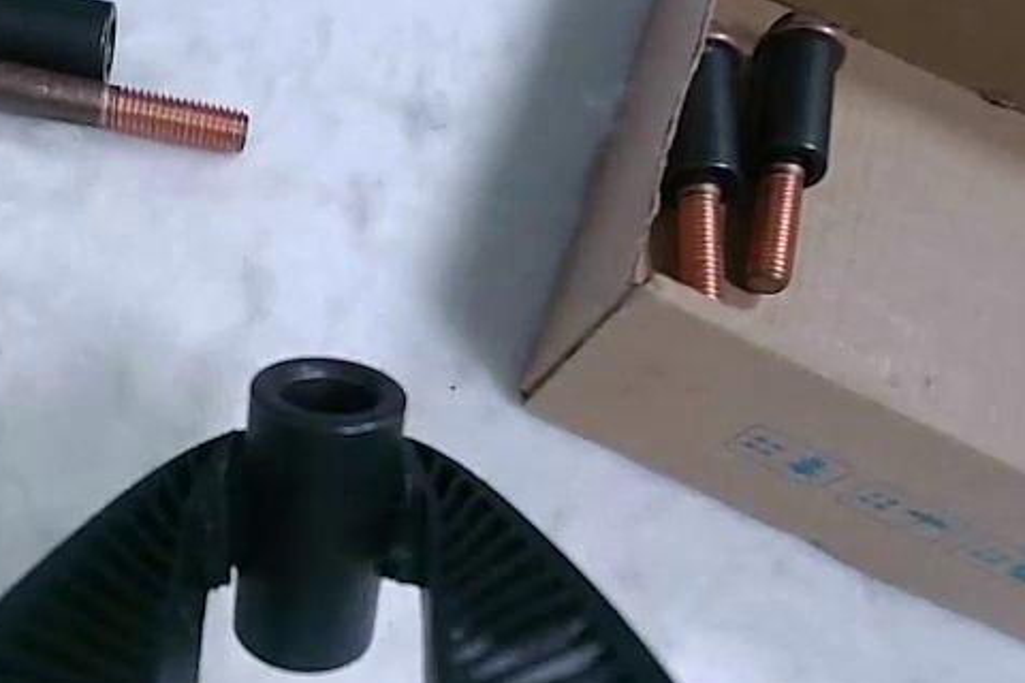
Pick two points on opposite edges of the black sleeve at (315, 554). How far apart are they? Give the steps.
True size ≈ 4.1 cm
Edges: (306, 670), (332, 359)
Size in pixels = √((332 - 306)² + (670 - 359)²) = 312 px
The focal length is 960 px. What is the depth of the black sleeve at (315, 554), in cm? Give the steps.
Distance = focal length · true size / size in pixels = 960 · 4.1 / 312 = 12.6 cm
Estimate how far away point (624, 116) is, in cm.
22.0
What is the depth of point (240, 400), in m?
0.180
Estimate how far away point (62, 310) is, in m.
0.183
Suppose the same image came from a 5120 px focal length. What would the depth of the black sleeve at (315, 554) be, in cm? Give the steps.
Distance = focal length · true size / size in pixels = 5120 · 4.1 / 312 = 67.3 cm
